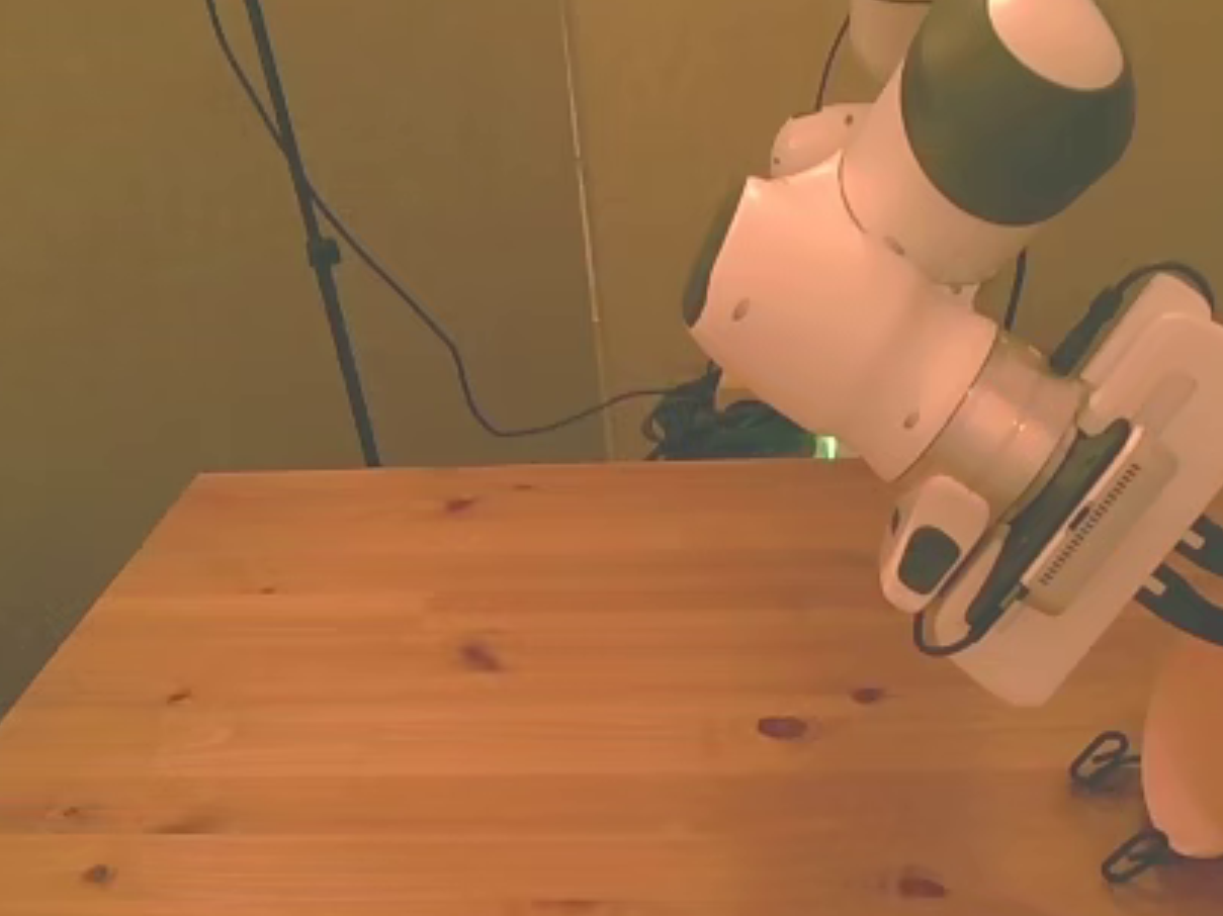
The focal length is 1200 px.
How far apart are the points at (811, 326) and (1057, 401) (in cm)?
11.2
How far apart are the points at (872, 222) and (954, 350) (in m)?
0.076
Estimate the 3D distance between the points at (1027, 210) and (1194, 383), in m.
0.106
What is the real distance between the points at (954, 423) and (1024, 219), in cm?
9.0
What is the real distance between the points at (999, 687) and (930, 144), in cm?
24.8
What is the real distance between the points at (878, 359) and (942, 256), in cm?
6.5
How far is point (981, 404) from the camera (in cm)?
51.0
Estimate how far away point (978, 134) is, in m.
0.473
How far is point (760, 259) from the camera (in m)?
0.505
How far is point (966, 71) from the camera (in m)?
0.470
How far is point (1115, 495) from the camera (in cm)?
53.9
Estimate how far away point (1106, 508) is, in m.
0.541
